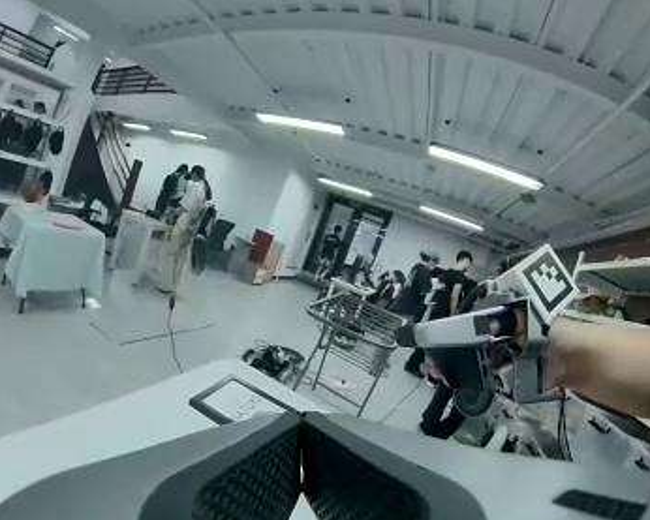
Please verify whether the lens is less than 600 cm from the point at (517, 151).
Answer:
Yes.
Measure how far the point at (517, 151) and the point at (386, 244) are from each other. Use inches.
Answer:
96.6 in or so.
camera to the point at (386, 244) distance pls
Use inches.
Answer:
About 187.3 in from the camera.
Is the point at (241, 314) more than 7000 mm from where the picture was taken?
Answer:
No.
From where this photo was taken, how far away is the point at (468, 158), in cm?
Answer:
275.6 cm.
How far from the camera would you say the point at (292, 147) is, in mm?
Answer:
It's about 4692 mm away.
